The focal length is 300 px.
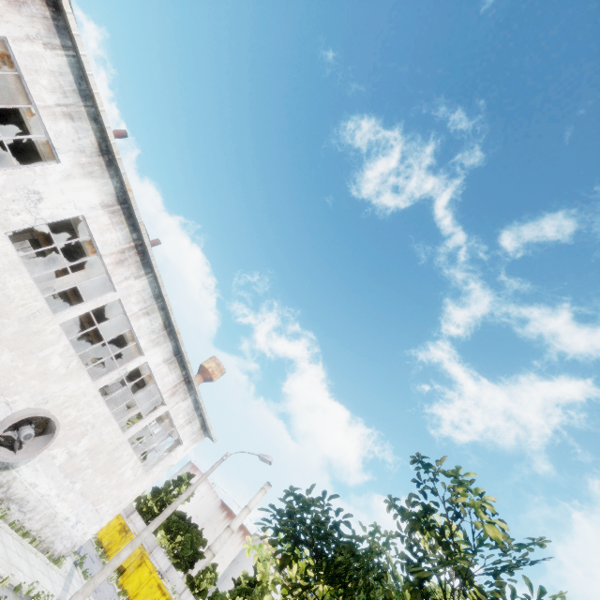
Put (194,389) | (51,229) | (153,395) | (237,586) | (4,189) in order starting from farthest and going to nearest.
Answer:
1. (237,586)
2. (51,229)
3. (153,395)
4. (194,389)
5. (4,189)

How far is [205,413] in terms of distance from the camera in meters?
21.0

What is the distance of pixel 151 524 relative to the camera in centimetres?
1477

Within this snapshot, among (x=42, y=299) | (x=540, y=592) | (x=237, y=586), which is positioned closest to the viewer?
(x=540, y=592)

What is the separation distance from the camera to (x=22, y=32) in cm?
986

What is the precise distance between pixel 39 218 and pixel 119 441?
1233 cm

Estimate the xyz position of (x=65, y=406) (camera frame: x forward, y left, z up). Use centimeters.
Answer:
(1421, 1112, -504)

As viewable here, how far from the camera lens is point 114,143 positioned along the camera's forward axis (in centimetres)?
1235

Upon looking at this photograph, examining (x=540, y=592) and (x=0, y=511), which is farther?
(x=0, y=511)

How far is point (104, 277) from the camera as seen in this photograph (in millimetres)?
16562

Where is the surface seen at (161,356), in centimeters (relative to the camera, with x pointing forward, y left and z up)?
(1745, 804, -330)

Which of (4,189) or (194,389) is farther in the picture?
(194,389)

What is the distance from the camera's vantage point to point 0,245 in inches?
430

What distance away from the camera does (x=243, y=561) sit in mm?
57250

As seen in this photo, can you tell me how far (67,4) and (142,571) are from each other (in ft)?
127

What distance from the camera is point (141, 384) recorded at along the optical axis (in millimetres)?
27016

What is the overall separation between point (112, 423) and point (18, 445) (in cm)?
395

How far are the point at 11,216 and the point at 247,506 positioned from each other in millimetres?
71296

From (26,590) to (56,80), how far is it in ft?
62.4

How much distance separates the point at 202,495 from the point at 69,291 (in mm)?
62832

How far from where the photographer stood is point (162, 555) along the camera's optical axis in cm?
3359

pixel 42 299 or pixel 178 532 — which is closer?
pixel 42 299

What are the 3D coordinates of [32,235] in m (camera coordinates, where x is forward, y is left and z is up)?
(23.05, 20.56, 4.93)
